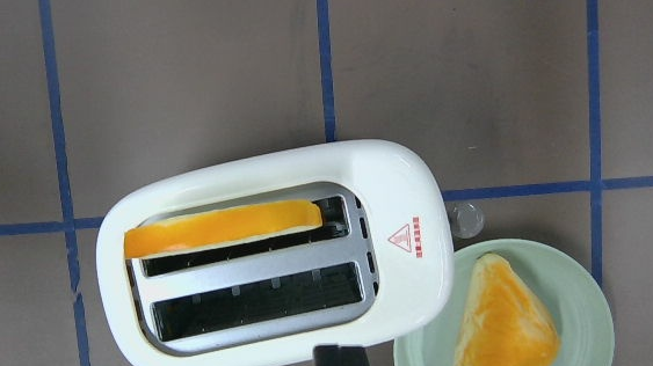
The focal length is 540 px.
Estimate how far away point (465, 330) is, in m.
0.473
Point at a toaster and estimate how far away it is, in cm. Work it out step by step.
Position in the image: (360, 279)
Endpoints: (101, 296), (448, 222)
Size in the image = sqrt((448 - 101)**2 + (296 - 222)**2) = 355 px
Actual size ~ 21.8 cm
Depth = focal length * actual size / size in the image = 540 * 21.8 / 355 = 33.2 cm
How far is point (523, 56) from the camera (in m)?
0.476
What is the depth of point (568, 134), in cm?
48.4
